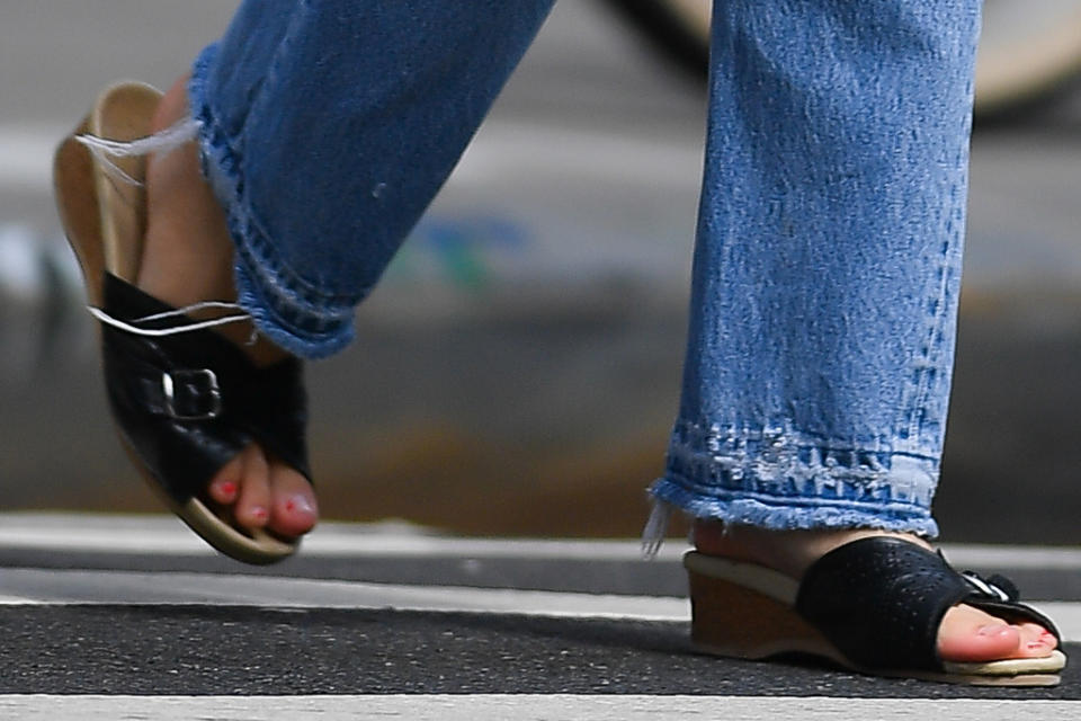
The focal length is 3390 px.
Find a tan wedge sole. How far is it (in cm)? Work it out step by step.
Position in the image: (117, 251)
Edges: (87, 116), (222, 552)
Apparent size = sqrt((222 - 87)^2 + (552 - 116)^2) = 456 px
Real size: about 25.4 cm
Depth = focal length * real size / apparent size = 3390 * 25.4 / 456 = 188.8 cm
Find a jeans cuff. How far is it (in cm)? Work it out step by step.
Position in the image: (256, 248)
Edges: (193, 65), (316, 356)
Apparent size = sqrt((316 - 193)^2 + (356 - 65)^2) = 316 px
Real size: about 16.8 cm
Depth = focal length * real size / apparent size = 3390 * 16.8 / 316 = 180.2 cm
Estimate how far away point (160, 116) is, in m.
1.878
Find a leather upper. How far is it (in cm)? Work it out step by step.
Position in the image: (895, 601)
Edges: (796, 598), (1053, 623)
Apparent size = sqrt((1053 - 796)^2 + (623 - 598)^2) = 258 px
Real size: about 12.6 cm
Depth = focal length * real size / apparent size = 3390 * 12.6 / 258 = 165.6 cm
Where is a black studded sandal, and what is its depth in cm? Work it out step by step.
Position in the image: (168, 346)
Edges: (80, 126), (259, 562)
Apparent size = sqrt((259 - 80)^2 + (562 - 126)^2) = 471 px
Real size: about 25.6 cm
Depth = focal length * real size / apparent size = 3390 * 25.6 / 471 = 184.3 cm
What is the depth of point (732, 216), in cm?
168.5
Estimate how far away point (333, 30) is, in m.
1.731
